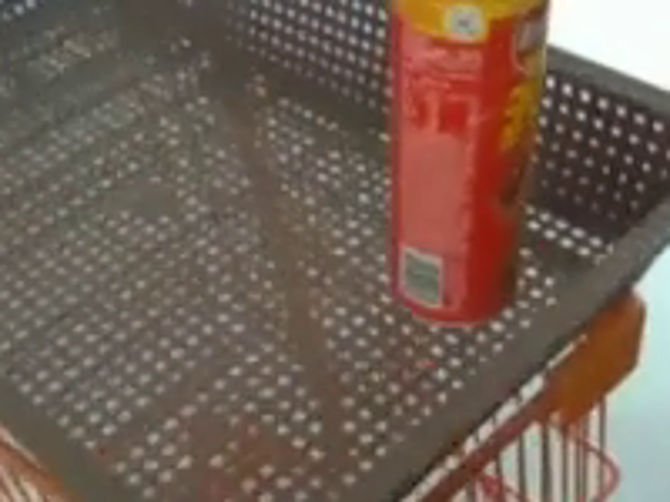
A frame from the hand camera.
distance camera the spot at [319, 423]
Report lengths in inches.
Close to 20.8 in.
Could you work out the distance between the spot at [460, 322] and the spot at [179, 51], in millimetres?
Straight line: 301 mm.
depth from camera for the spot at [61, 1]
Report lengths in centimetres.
Looks like 79.0 cm.
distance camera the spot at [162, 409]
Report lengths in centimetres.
The camera is 54.0 cm from the spot at [162, 409].
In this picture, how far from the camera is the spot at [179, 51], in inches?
29.4 in.
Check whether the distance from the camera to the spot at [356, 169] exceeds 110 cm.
nope
